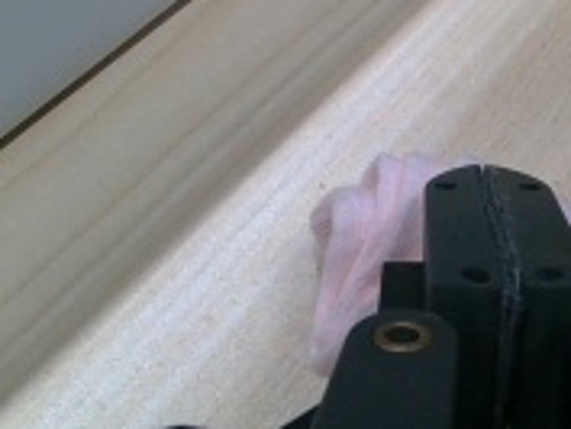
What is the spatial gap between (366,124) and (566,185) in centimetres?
4.3

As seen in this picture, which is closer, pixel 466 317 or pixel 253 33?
pixel 466 317

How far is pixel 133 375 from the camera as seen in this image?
12.7 centimetres

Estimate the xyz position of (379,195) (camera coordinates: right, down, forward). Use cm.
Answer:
(1.3, -0.3, 9.8)

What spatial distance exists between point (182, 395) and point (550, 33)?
0.361ft

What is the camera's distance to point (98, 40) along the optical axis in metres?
0.152

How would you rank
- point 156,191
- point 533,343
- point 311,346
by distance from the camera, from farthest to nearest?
point 156,191 → point 311,346 → point 533,343

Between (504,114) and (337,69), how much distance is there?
0.038 m

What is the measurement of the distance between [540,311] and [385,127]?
0.091 metres

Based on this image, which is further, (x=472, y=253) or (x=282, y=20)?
(x=282, y=20)

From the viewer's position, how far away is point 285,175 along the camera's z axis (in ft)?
0.469

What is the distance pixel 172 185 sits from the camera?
0.474ft

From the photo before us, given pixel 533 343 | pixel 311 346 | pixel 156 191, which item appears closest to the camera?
pixel 533 343

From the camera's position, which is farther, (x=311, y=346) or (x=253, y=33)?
(x=253, y=33)

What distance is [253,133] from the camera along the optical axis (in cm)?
14.8

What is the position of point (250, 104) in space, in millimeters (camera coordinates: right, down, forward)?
(-7, -23, 152)

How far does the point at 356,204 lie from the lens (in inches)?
3.89

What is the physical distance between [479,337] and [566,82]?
0.105m

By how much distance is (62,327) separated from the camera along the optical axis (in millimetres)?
133

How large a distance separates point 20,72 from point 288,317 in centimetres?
6.8

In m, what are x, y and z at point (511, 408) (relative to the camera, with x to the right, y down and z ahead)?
(0.021, 0.018, 0.063)

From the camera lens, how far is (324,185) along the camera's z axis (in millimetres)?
141

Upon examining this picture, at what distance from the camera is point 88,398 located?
127 mm
